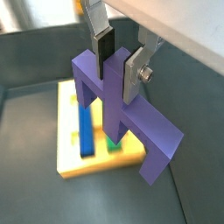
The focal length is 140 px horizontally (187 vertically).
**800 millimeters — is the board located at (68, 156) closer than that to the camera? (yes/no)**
yes

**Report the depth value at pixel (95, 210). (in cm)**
about 35.1 centimeters

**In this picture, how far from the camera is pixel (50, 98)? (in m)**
about 0.502 meters

